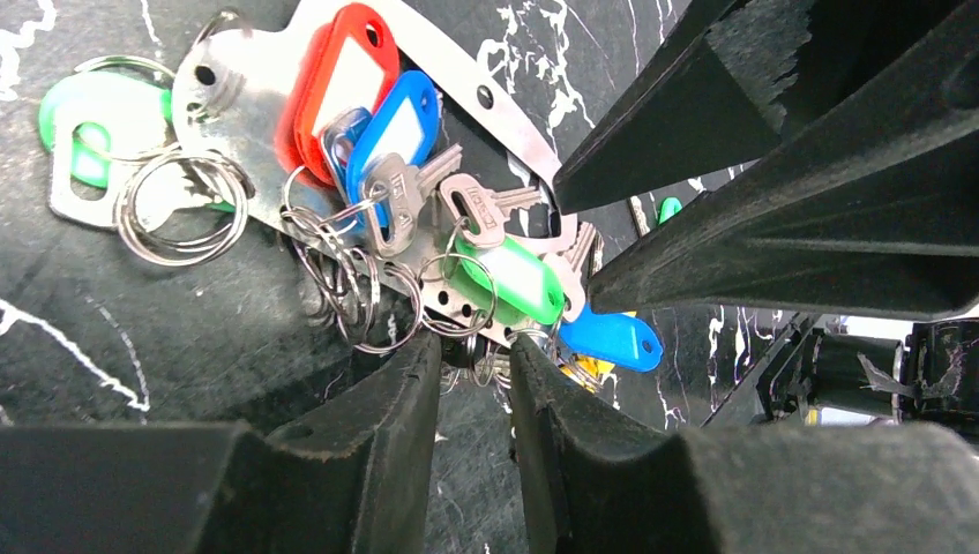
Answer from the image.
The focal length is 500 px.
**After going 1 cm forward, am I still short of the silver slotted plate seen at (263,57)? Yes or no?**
Yes.

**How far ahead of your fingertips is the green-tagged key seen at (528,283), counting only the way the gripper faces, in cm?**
1.4 cm.

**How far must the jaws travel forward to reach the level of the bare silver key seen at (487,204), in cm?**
2.8 cm.

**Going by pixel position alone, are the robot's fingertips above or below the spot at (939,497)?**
Above.

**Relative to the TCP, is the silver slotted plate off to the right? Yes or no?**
No.

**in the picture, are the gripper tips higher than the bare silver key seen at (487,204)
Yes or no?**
No.

